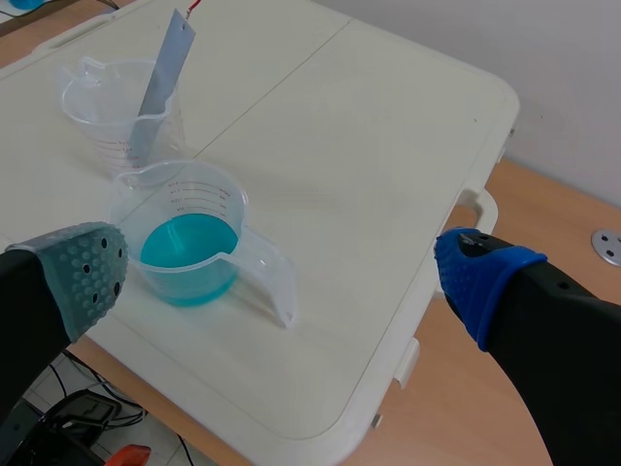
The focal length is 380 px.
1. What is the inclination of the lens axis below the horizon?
58°
